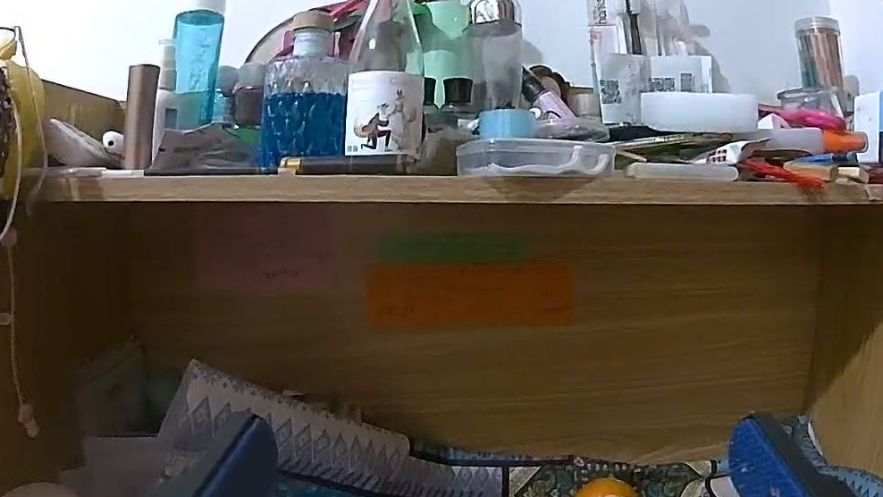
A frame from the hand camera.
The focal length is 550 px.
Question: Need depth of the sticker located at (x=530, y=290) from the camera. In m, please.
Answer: Depth: 0.538m.

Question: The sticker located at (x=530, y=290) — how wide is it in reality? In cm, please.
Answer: The sticker located at (x=530, y=290): about 6.0cm.

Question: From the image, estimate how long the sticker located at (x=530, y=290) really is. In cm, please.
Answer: I make the sticker located at (x=530, y=290) about 20.5cm.

